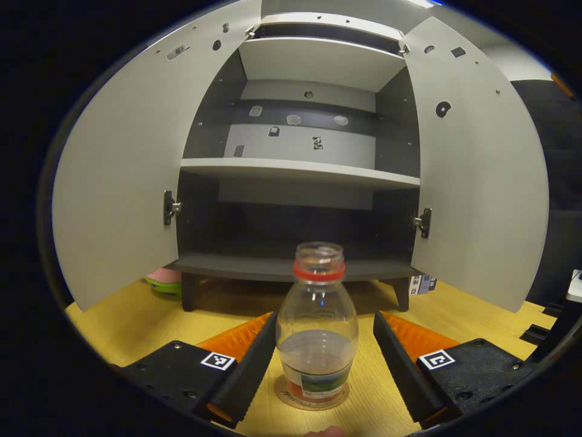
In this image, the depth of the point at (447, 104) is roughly 0.212 m.
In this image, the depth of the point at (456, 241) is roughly 0.224 m.
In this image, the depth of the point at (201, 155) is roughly 0.413 m.
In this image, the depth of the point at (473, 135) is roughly 0.171 m.
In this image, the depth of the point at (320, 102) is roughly 0.558 m.
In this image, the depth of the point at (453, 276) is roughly 0.220 m.
